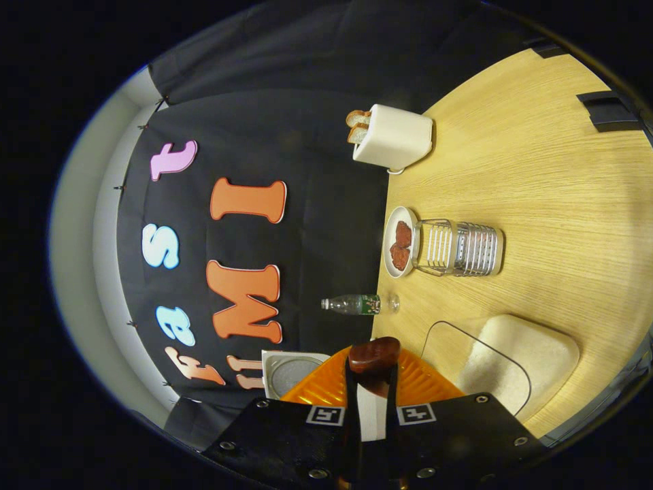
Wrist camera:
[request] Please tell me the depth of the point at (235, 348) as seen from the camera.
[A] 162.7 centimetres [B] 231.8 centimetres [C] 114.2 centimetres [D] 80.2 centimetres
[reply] [D] 80.2 centimetres
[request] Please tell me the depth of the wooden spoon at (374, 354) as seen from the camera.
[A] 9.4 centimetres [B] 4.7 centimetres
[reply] [A] 9.4 centimetres
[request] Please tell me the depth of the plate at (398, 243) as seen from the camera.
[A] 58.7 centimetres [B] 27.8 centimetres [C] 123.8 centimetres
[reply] [A] 58.7 centimetres
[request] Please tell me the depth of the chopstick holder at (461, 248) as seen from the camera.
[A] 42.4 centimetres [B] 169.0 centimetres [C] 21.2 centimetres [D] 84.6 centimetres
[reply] [C] 21.2 centimetres
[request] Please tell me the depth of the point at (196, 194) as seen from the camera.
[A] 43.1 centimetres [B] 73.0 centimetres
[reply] [B] 73.0 centimetres
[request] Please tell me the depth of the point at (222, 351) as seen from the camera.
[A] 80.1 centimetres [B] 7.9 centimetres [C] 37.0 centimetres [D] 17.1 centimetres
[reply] [A] 80.1 centimetres
